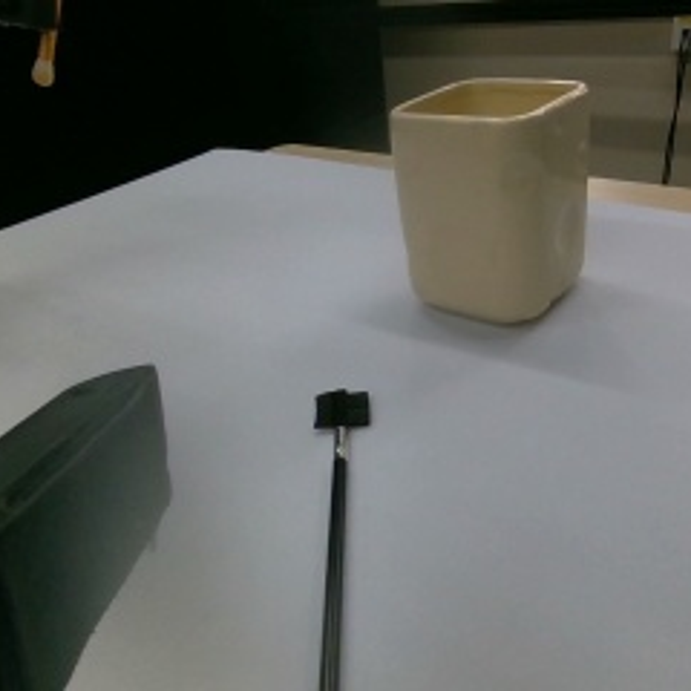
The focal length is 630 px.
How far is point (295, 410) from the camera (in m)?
0.30
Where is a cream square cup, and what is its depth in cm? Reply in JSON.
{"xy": [493, 194], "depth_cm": 29.1}
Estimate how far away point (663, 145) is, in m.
1.46
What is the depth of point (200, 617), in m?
0.21
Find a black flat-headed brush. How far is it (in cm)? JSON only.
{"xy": [341, 531], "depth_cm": 22.8}
